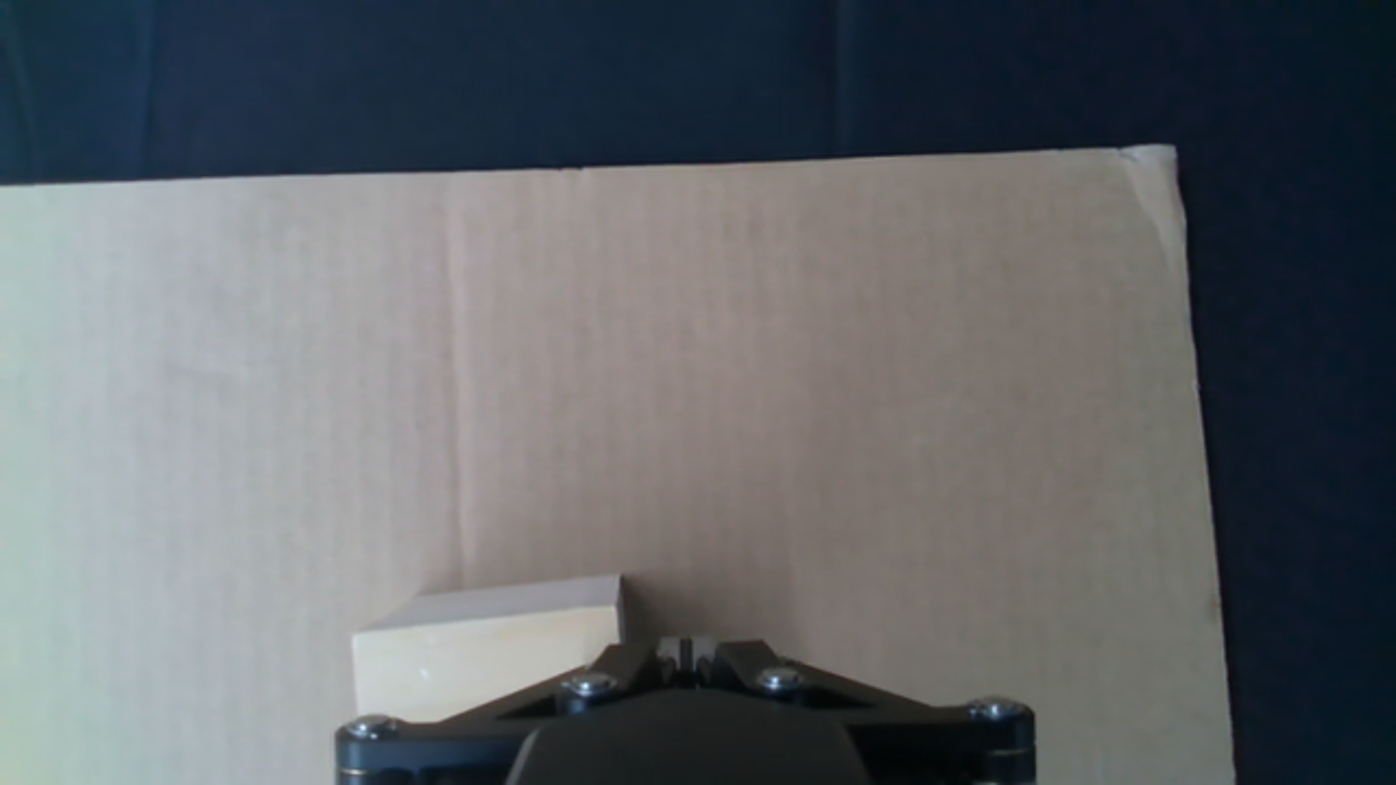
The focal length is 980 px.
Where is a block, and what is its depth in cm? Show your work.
Pixel: (491, 639)
Endpoints: (353, 666), (622, 636)
Size in pixels = sqrt((622 - 353)**2 + (666 - 636)**2) = 271 px
Physical size ~ 6.1 cm
Depth = focal length * physical size / size in pixels = 980 * 6.1 / 271 = 22.1 cm
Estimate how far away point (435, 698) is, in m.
0.222
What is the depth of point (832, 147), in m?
0.307
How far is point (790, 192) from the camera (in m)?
0.303
